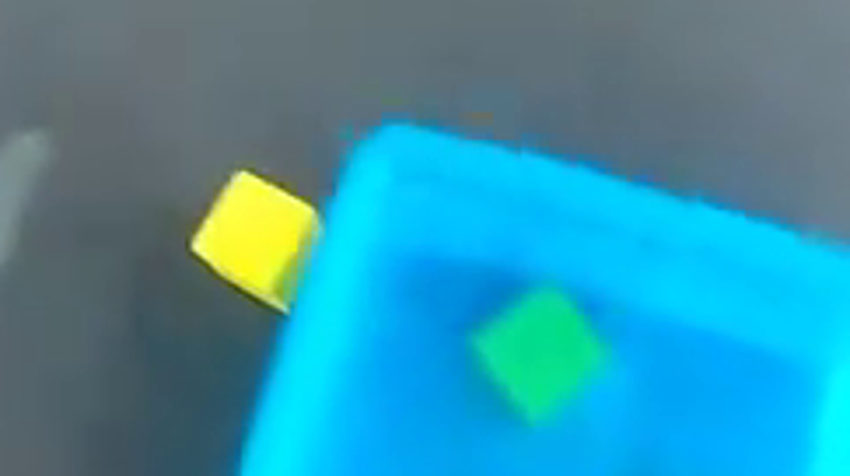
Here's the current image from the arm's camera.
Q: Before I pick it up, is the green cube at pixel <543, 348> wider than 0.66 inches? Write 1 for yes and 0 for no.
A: 1
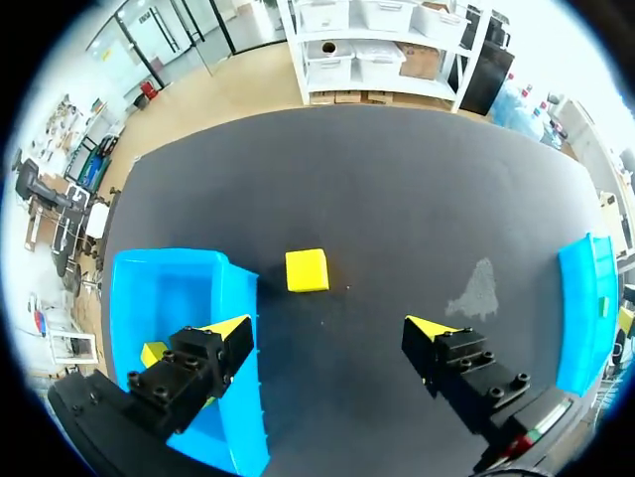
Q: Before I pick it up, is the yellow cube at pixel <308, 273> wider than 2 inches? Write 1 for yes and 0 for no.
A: 0
